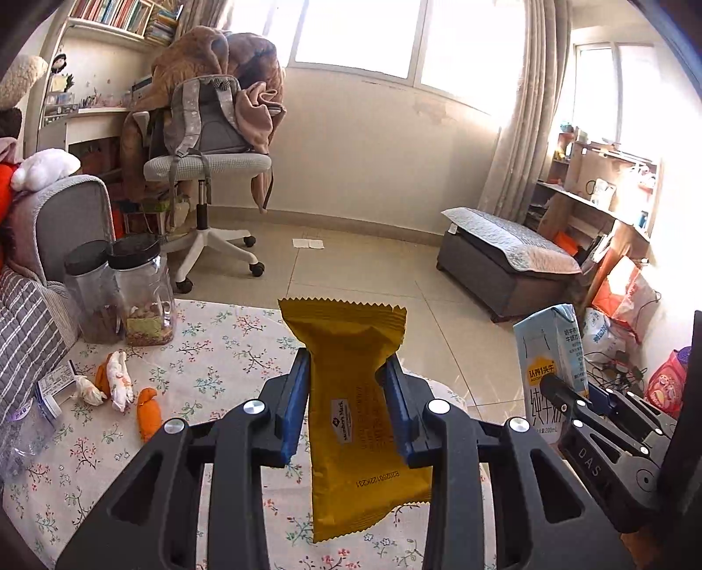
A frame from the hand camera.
Question: is the office chair at column 202, row 215 closer than 60 centimetres to the camera
Answer: no

Question: Can you estimate how far the floral table at column 211, row 350 is from the grey ottoman at column 503, row 259? (in cm) Round it. Don't use digits.
Answer: one hundred eleven centimetres

Question: Quick one: depth of the floral table at column 211, row 350? (in cm) Round it. Don't use digits.
Answer: thirty-eight centimetres

Question: What is the depth separation between the surface at column 306, row 385 and the grey ottoman at column 503, row 259, the farther of the two? (in cm) Round it. Don't use digits.
Answer: ninety-one centimetres

Question: From where this photo was taken, how far away is the yellow snack wrapper at column 352, row 350? (in cm) Round it. Don't use digits.
Answer: twelve centimetres

Question: Determine whether the surface at column 252, row 191 is positioned at a distance of less than 63 centimetres from the camera.
Answer: no

Question: Could you check if the surface at column 281, row 416 is closer to the camera than 9.4 centimetres?
Answer: yes

Question: How far from the camera would you say the surface at column 271, row 87 is? (in cm) Round it. Don't use digits.
Answer: ninety-four centimetres

